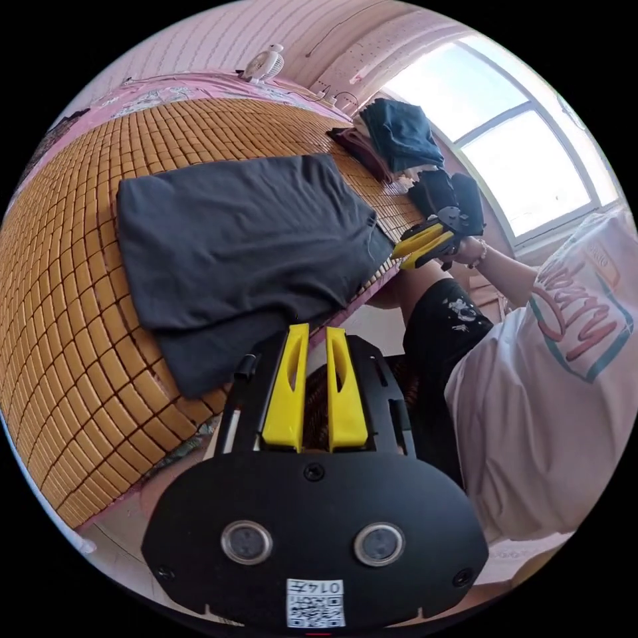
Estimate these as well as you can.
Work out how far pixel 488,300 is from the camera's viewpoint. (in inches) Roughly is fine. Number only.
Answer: 49
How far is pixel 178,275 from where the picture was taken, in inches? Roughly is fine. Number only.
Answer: 7
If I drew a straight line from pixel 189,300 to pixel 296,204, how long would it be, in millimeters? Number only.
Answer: 261
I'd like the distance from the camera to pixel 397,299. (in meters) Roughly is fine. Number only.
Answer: 0.58
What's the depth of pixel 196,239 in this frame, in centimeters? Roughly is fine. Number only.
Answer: 20
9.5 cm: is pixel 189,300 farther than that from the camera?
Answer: yep
